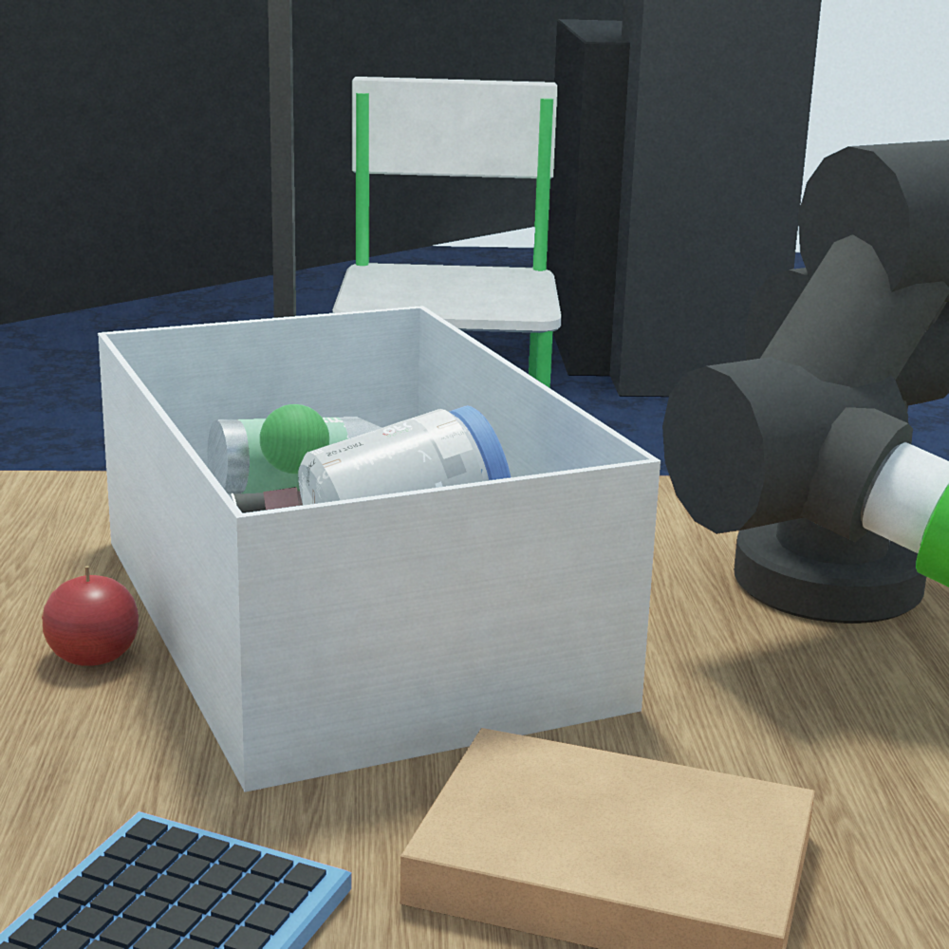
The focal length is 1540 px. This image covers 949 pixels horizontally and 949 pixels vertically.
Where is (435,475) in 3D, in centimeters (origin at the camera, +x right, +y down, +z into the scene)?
(-2.4, 0.1, 94.2)

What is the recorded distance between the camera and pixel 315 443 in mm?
1005

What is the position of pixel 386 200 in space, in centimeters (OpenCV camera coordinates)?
(-30.7, -95.6, 538.1)

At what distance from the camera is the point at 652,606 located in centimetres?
112.5

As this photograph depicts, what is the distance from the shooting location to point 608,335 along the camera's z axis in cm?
411.0

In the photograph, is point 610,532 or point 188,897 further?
point 610,532

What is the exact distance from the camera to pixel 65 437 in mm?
3580

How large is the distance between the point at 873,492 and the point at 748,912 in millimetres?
310

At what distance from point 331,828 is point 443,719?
0.346ft

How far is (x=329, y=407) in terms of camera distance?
123.7cm

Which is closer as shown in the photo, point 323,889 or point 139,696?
point 323,889

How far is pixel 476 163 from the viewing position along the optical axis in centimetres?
322.1

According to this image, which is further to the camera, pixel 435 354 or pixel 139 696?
pixel 435 354

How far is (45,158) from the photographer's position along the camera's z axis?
4415mm

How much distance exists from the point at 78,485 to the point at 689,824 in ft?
2.301

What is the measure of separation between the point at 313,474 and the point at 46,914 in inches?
12.09

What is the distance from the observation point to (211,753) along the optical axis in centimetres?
92.0
